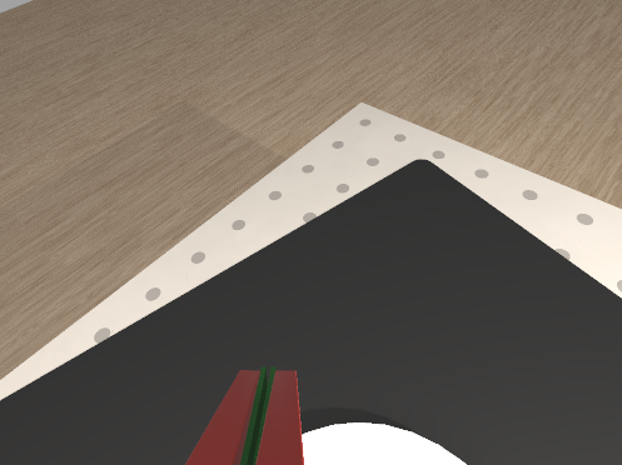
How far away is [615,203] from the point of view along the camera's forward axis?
155.0cm

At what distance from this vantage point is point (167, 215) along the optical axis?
178.7cm

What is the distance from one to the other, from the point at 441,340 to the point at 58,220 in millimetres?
1900

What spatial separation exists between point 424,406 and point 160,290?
26.9 centimetres

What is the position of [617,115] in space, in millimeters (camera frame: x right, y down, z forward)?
(1357, -519, 1843)

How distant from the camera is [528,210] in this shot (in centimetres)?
44.4

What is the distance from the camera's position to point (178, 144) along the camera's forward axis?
82.15 inches

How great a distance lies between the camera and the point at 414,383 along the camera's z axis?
13.77 inches

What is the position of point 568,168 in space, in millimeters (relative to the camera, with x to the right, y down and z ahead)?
(1032, -259, 1685)

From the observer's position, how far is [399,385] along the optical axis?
35.0 centimetres

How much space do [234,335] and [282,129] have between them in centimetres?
177.5

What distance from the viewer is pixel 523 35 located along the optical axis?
2354mm

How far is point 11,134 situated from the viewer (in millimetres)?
2316

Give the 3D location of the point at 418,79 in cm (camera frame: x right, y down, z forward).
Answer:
(56.4, -80.8, 220.0)

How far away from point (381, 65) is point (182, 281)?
2.188 meters

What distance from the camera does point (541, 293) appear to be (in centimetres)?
38.4
